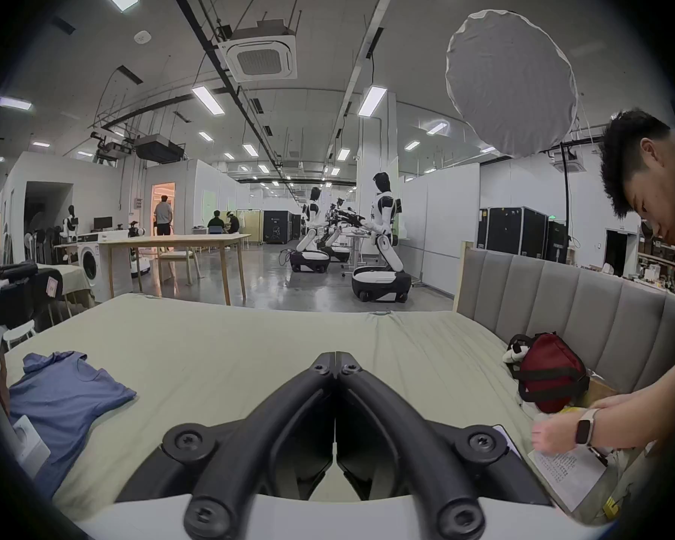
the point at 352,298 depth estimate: 2.61 m.
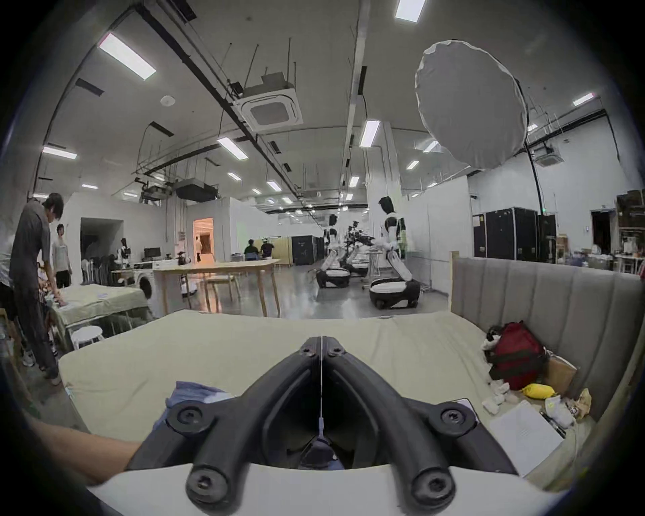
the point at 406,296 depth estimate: 2.32 m.
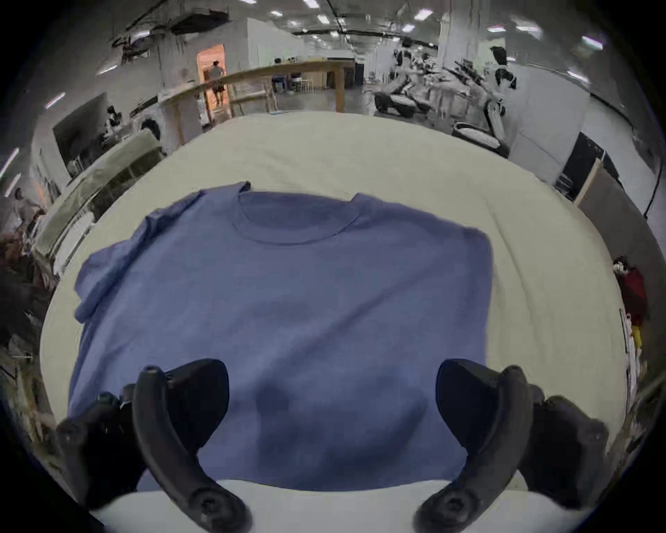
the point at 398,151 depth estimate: 0.38 m.
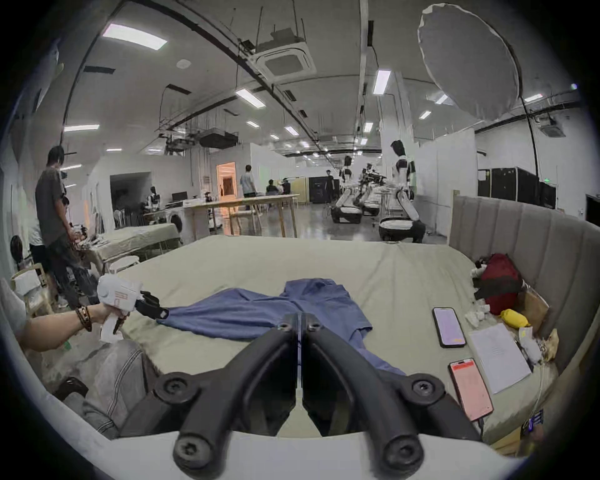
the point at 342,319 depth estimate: 0.45 m.
